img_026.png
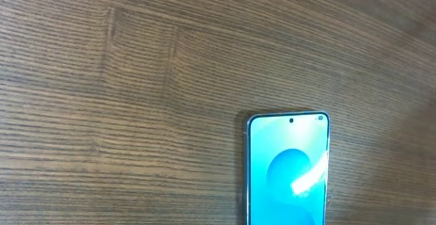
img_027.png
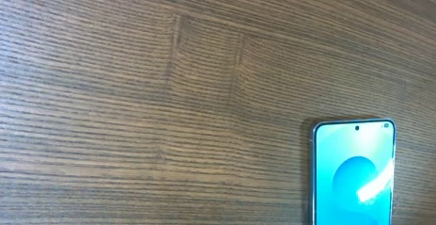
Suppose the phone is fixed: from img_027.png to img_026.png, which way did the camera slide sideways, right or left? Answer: right
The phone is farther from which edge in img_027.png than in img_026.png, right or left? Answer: left
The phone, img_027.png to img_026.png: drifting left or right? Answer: left
